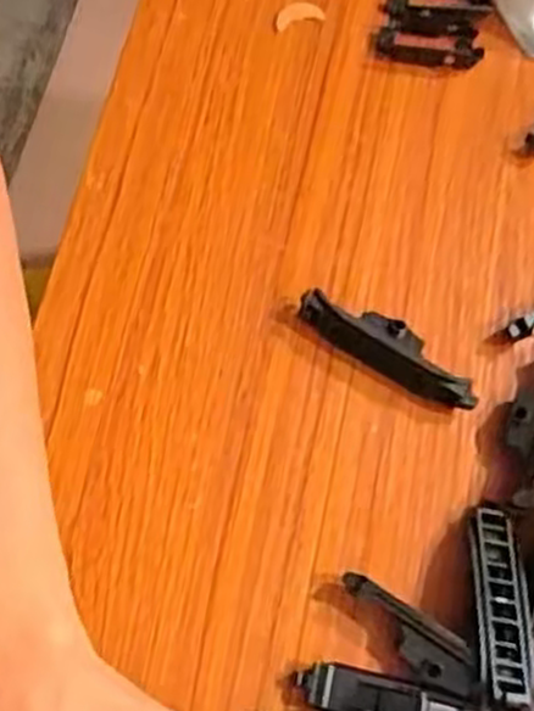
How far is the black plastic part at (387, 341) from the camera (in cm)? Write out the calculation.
Edge pixels: (302, 294), (476, 399)
Physical size ~ 8.6 cm
Apparent size = sqrt((476 - 302)**2 + (399 - 294)**2) = 203 px
Focal length ~ 910 px
Distance = focal length * physical size / apparent size = 910 * 8.6 / 203 = 38.6 cm
